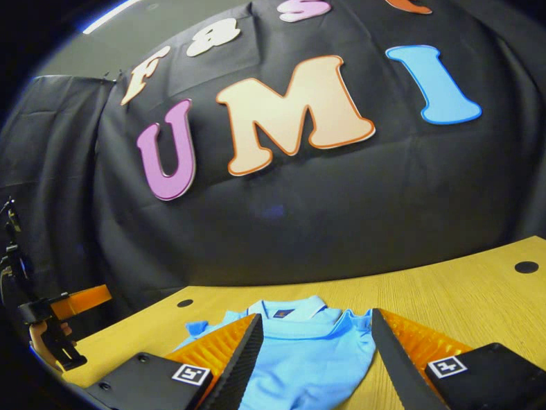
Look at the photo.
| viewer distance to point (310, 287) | 528 mm |
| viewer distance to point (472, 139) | 356 mm |
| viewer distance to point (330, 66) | 457 mm |
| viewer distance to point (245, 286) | 623 mm |
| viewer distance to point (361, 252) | 492 mm |
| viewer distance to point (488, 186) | 352 mm |
